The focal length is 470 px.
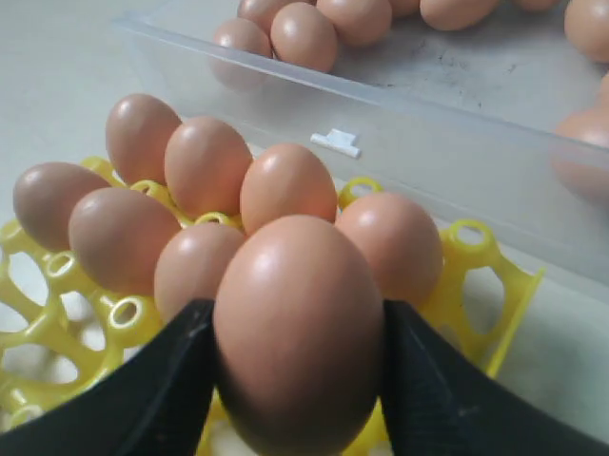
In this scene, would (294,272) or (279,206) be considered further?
(279,206)

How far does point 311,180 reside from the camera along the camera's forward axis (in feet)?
0.613

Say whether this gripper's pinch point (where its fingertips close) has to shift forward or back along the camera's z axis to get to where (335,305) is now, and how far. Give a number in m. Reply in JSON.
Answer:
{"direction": "back", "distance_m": 0.020}

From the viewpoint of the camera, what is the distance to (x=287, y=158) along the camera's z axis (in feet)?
0.616

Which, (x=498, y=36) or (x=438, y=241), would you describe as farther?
(x=498, y=36)

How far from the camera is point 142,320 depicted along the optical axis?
18.0 cm

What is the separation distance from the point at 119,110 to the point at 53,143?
15.2cm

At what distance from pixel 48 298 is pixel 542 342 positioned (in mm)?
214

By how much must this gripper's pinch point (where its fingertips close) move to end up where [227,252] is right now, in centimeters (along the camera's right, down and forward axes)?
(-2.6, -1.6, 4.8)

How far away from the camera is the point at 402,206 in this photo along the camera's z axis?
0.166 meters

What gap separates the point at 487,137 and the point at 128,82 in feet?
1.014

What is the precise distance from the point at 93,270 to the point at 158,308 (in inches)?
1.48

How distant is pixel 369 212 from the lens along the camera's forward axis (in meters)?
0.166

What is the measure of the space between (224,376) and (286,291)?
24 mm

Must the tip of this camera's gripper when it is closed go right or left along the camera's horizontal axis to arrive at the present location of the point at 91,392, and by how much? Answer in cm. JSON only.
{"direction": "left", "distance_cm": 3.3}

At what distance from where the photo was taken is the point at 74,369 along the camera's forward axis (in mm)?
227

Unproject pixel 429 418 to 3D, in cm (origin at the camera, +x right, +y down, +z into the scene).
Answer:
(2.2, 3.7, 8.4)

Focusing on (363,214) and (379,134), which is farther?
(379,134)

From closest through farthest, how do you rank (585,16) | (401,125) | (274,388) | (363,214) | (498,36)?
(274,388), (363,214), (401,125), (585,16), (498,36)

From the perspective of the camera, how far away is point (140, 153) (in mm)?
236

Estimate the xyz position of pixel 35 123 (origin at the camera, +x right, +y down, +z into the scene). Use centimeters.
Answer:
(-21.4, -6.7, 37.9)

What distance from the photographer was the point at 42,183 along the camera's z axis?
209mm

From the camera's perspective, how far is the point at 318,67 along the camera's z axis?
307 mm

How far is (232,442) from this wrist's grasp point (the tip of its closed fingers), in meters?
0.067

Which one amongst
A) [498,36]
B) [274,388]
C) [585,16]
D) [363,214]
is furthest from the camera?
[498,36]

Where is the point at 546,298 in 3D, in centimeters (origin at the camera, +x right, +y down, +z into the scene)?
(10.4, 3.9, 20.3)

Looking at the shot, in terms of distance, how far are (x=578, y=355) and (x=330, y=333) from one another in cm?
13.8
